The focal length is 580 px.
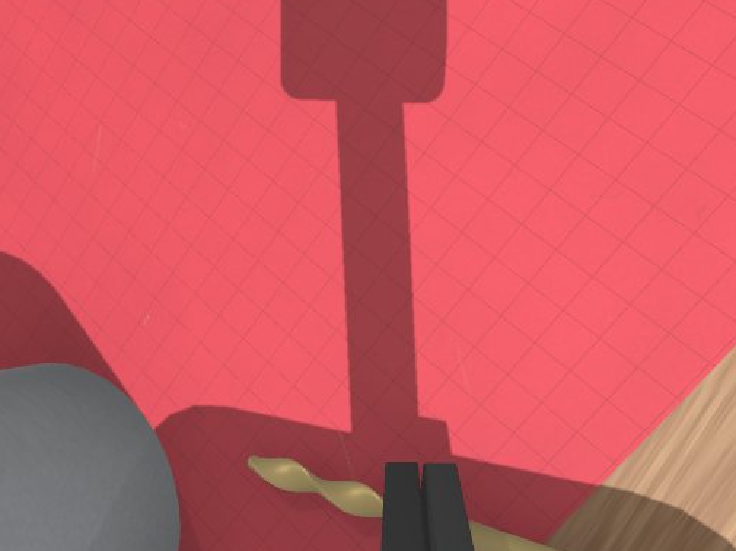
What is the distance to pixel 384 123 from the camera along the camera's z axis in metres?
0.127

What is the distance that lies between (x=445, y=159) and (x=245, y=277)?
54 mm

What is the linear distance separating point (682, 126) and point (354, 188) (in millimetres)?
64

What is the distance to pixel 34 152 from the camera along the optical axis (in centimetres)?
15.6

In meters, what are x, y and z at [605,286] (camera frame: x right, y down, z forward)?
(0.046, 0.002, 0.113)

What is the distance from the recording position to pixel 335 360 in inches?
5.08

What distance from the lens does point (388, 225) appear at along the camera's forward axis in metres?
0.126

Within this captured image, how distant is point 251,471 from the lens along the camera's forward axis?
135 millimetres

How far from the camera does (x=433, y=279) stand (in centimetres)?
12.3

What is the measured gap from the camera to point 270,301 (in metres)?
0.134

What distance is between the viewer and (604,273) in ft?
0.371

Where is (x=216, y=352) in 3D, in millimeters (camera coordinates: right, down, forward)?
(-37, 19, 138)

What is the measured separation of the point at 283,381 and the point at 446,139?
65 mm

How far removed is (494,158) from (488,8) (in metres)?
0.031

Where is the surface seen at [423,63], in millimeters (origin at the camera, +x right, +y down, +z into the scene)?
(12, -45, 124)

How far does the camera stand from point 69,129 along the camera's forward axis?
15.3 centimetres
